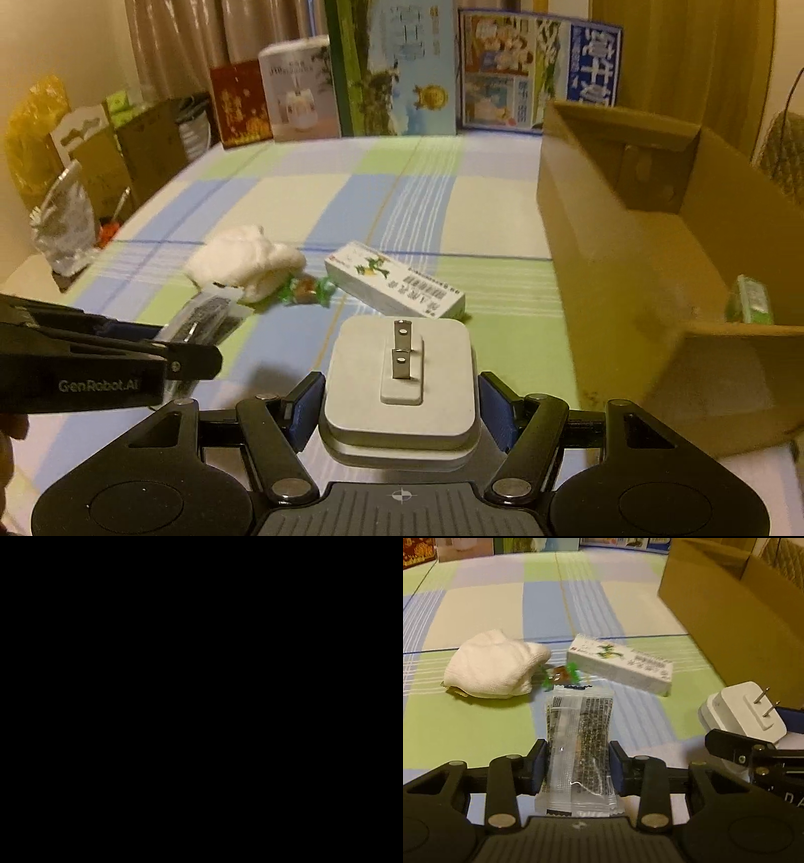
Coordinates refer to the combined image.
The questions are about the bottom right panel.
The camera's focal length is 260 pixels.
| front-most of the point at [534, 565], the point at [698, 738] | The point at [698, 738] |
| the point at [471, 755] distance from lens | 220 millimeters |
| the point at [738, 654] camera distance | 307 millimeters |
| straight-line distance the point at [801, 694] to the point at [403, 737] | 419 millimeters |
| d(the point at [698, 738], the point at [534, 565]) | 448 millimeters |
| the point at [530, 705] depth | 270 millimeters |
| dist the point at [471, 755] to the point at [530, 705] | 83 millimeters |
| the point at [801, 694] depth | 220 millimeters |
